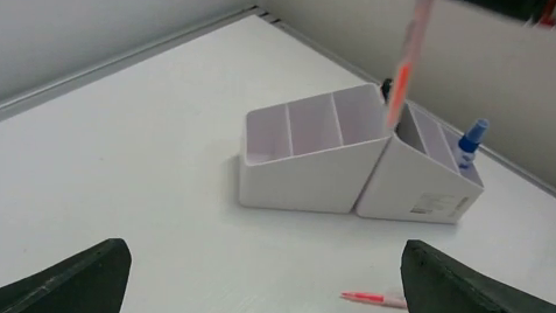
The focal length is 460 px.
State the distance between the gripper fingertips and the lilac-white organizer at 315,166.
350 millimeters.

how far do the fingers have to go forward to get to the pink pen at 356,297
145 millimeters along the approach axis.

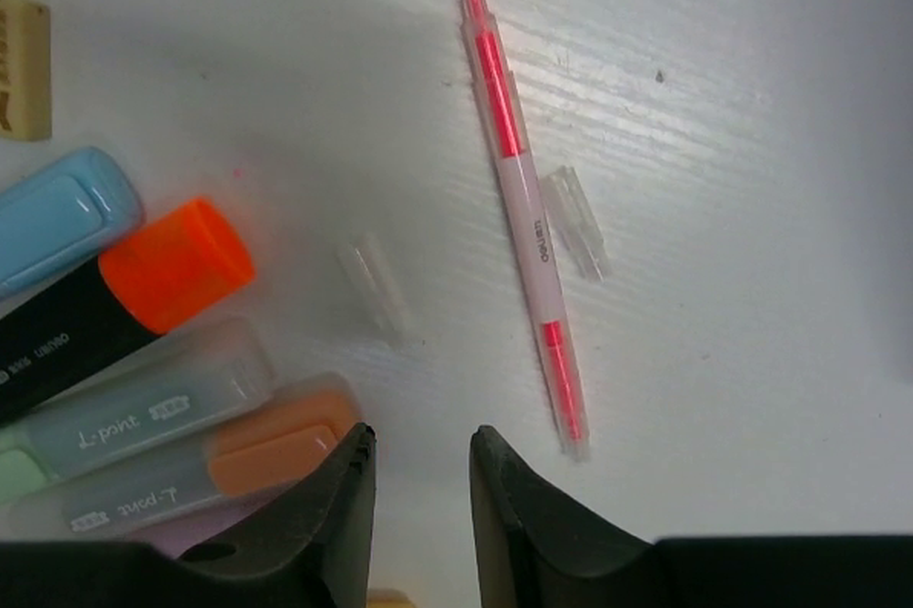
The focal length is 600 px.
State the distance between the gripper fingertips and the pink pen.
89 millimeters.

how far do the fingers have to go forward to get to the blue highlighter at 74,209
43 millimeters along the approach axis.

